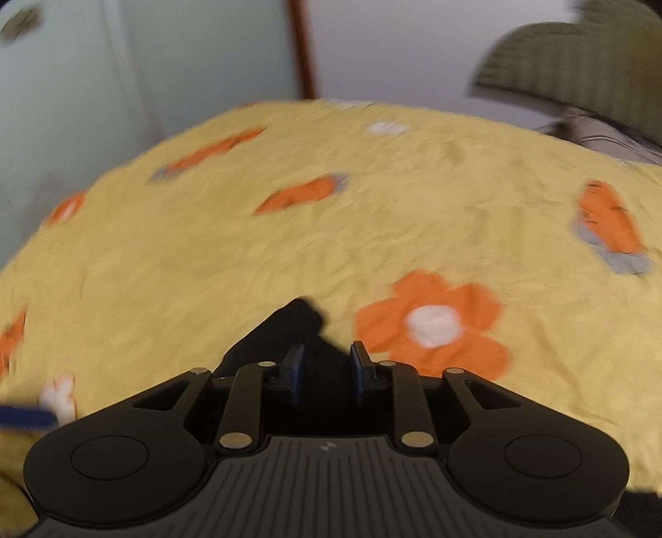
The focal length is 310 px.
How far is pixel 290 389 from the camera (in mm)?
90

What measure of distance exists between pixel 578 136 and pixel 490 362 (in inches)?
34.94

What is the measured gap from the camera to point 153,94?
0.68 m

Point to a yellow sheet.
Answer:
(248, 257)

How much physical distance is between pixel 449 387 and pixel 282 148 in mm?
405

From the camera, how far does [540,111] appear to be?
2.609ft

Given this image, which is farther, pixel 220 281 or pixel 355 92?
pixel 355 92

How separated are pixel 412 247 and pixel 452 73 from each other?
108.4cm

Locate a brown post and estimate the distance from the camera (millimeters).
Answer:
[304, 49], 1107 millimeters

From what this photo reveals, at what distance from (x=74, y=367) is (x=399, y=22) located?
4.391ft

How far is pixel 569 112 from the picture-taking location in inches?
26.77

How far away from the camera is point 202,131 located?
1.869ft

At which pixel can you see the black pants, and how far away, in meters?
(298, 326), 0.177 meters

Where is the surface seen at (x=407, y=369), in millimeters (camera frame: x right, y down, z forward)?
(25, 28, 94)

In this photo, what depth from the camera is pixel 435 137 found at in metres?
0.40

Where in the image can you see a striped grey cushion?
(608, 137)

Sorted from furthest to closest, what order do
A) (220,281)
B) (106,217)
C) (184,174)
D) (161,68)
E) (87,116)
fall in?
(161,68) > (87,116) > (184,174) > (106,217) > (220,281)

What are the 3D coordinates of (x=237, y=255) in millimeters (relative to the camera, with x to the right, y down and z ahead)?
(-74, -19, 243)

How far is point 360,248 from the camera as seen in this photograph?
23.2 cm

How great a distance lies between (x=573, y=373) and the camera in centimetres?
13.3

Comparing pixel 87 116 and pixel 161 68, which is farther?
pixel 161 68
